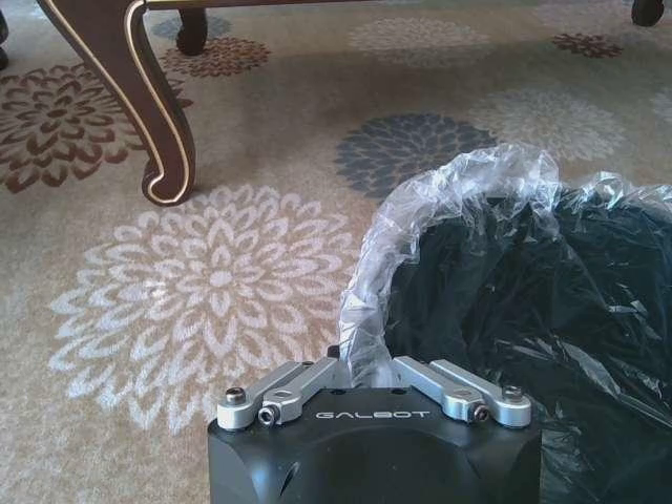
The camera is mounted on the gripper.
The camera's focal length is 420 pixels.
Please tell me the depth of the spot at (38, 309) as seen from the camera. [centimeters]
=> About 56.6 centimeters
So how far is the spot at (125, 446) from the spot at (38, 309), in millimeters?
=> About 259 millimeters
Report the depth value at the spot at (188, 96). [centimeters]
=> About 101.3 centimeters
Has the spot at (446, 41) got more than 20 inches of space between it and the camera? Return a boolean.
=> True
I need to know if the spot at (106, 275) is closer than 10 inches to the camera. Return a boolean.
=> False
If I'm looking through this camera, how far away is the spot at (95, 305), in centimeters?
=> About 57.2 centimeters
